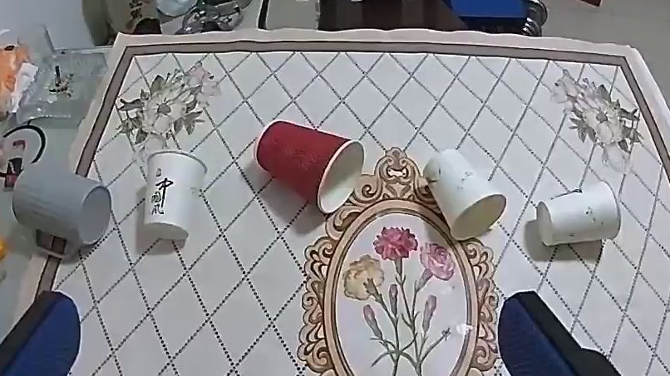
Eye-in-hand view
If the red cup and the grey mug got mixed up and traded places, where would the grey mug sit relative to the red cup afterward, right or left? right
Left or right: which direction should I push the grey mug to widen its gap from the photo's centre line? left
